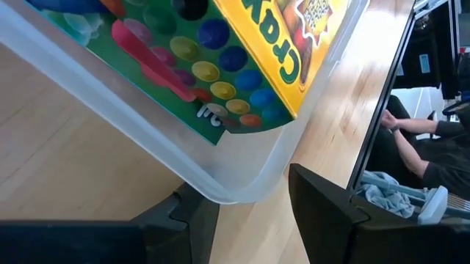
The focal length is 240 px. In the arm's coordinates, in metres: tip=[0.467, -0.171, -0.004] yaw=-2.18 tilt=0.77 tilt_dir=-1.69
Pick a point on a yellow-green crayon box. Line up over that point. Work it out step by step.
Yellow-green crayon box: pixel (244, 48)
Spot straight below the gripper: (235, 171)
Error right in the picture ~ -0.031 m, ignoring height (the point only appears right of the landing spot because of the viewpoint)
Error up in the picture ~ 0.045 m
Picture right, in the arm's axes = (cos(yaw), sin(yaw)) = (cos(-2.18), sin(-2.18)) = (-0.572, -0.820)
Picture up, in the arm's axes = (-sin(yaw), cos(yaw)) = (0.820, -0.572)
Move = error right * picture right + error up * picture up = -0.031 * (-0.572, -0.820) + 0.045 * (0.820, -0.572) = (0.055, 0.000) m
Target = tip + move = (0.467, -0.171) + (0.055, 0.000) = (0.522, -0.171) m
Length of the move = sqrt(0.055**2 + 0.000**2) = 0.055 m
Already lined up (within 0.02 m)? 0.055 >= 0.02, so no
